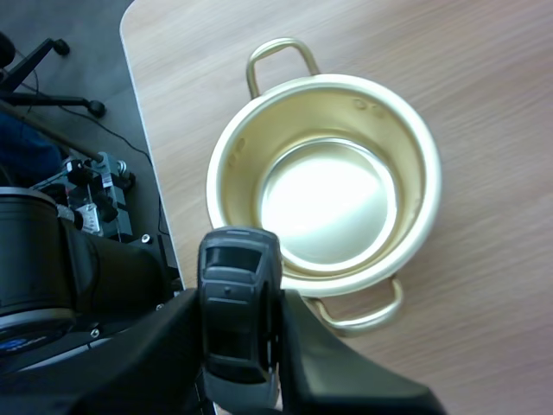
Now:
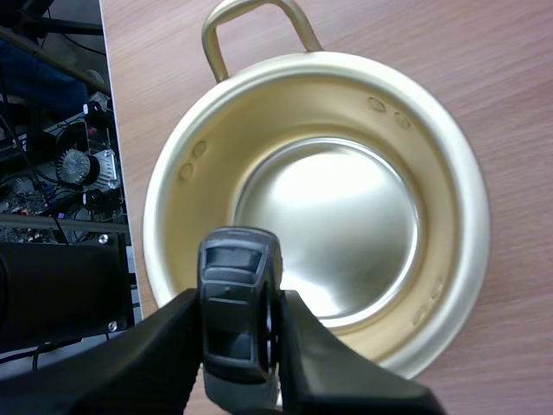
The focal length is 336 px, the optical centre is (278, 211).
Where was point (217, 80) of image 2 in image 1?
[252, 97]
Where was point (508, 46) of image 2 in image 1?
[430, 73]
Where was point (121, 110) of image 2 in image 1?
[155, 137]
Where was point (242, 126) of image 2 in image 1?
[267, 130]
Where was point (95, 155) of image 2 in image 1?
[77, 209]
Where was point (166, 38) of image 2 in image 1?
[187, 84]
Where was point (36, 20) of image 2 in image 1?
[10, 95]
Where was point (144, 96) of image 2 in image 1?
[172, 126]
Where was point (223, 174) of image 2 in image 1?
[253, 167]
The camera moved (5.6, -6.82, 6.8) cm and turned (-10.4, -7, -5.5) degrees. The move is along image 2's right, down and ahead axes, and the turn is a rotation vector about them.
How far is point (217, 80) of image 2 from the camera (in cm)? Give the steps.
Match in image 1: (252, 97)
Lens distortion: small
Without the rotation = (252, 97) rotated by (10.4, 7, 5.5) degrees = (308, 24)
Shift in x = 308 - 217 = 91 px
Pixels from centre = 308 - 278 = 30 px
Depth = (focal length * move right - pixels from centre * move ahead) / shift = (336 * 5.6 - 30 * 6.8) / 91 = (1881.6 - 204) / 91 = 1677.6 / 91 = 18.4 cm
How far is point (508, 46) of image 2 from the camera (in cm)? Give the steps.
Match in image 1: (430, 73)
Lens distortion: small
Without the rotation = (430, 73) rotated by (10.4, 7, 5.5) degrees = (520, 2)
Shift in y = 2 - 46 = -44 px
Pixels from centre = 2 - 211 = -209 px
Depth = (focal length * move down - pixels from centre * move ahead) / shift = (336 * (-6.82) - (-209) * 6.8) / (-44) = (-2291.52 - (-1421.2)) / (-44) = -870.32 / (-44) = 19.8 cm
